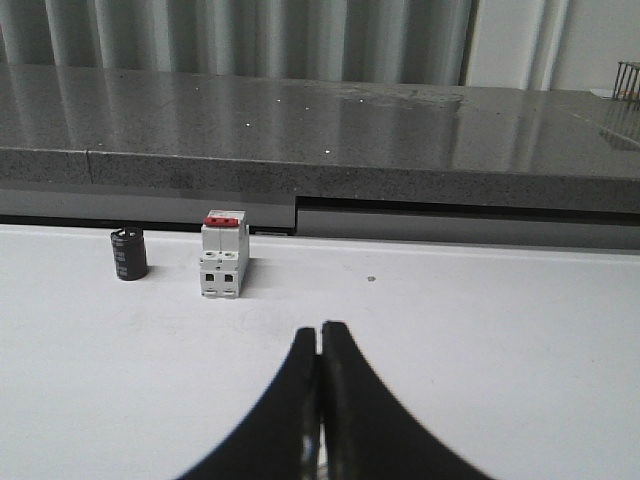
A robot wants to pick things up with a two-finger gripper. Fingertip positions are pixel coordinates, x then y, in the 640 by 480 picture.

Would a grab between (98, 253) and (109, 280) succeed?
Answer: No

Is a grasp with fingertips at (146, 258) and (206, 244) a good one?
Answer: No

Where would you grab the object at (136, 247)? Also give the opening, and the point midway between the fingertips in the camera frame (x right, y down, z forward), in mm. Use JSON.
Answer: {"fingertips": [[96, 266], [162, 251]], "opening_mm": 63, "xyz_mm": [-185, 30, 492]}

